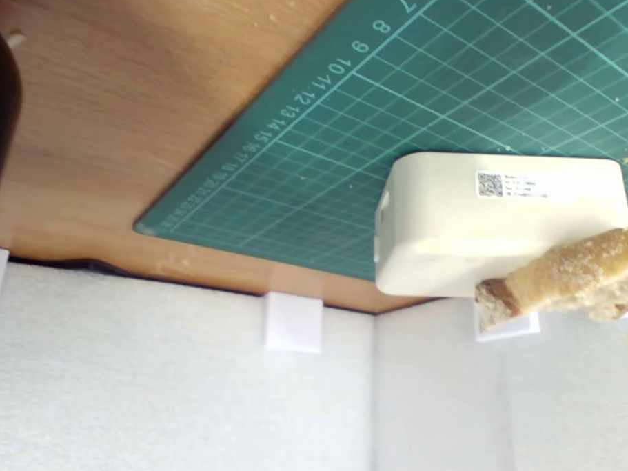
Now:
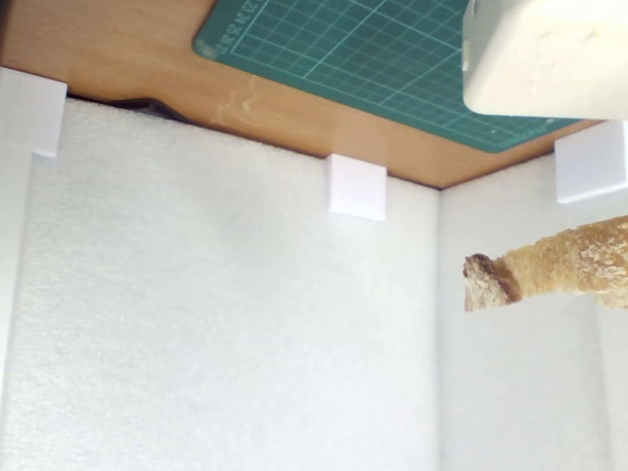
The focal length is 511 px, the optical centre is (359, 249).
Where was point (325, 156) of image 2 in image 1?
[262, 294]
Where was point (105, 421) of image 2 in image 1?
out of view
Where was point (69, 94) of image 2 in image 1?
[11, 259]
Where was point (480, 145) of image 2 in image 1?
hidden
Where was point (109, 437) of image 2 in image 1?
out of view
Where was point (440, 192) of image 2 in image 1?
[375, 317]
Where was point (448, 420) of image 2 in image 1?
out of view
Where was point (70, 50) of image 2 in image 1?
[12, 228]
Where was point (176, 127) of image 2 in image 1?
[115, 282]
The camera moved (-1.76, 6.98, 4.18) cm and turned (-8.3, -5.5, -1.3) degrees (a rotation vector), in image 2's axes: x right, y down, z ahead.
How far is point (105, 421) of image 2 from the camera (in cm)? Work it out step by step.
Match in image 1: out of view, so can't triangulate
Depth by eye ~ 45.4 cm
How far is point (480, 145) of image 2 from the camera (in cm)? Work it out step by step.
Match in image 1: hidden, so can't triangulate
Depth by eye ~ 55.0 cm
